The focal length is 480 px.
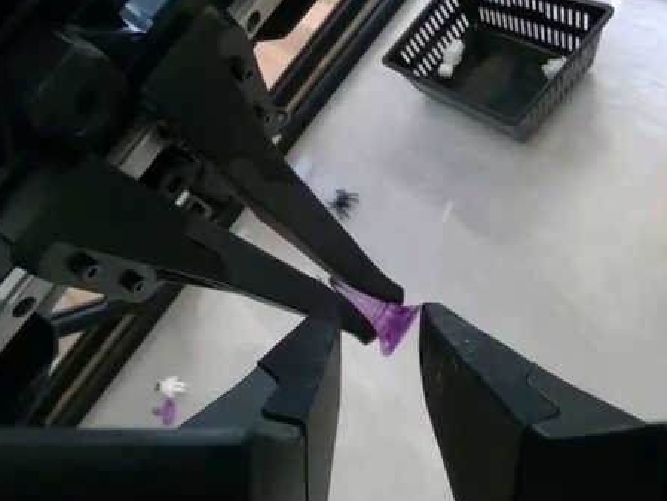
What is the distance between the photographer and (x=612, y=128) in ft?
1.188

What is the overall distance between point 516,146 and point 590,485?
1.278 feet

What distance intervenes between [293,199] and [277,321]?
352mm

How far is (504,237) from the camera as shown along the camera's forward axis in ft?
1.229

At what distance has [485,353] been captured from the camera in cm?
8.0

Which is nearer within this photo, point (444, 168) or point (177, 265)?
point (177, 265)

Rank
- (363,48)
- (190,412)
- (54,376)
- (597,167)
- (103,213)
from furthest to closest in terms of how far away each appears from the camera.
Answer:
(54,376) > (363,48) > (190,412) > (597,167) > (103,213)

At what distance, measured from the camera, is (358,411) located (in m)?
0.381

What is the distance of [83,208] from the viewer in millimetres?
105

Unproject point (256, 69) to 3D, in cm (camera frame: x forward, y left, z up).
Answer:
(12.6, 2.0, 4.7)

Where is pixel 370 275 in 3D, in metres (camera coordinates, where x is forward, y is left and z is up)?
(0.116, -0.009, -0.006)

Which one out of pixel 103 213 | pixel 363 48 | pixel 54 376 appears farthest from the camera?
pixel 54 376

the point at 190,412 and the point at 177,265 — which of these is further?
the point at 190,412

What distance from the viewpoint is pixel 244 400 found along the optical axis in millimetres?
64

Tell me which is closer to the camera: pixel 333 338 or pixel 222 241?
pixel 333 338

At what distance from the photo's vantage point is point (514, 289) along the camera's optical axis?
35.5 centimetres

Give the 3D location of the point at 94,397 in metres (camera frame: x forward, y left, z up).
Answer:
(0.544, 0.268, -0.165)

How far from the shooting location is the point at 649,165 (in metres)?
0.338

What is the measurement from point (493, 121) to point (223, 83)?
1.004 ft

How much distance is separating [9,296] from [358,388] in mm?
302

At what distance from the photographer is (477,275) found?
374 millimetres

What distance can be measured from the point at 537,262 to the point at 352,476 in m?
0.211

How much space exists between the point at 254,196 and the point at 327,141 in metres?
0.412
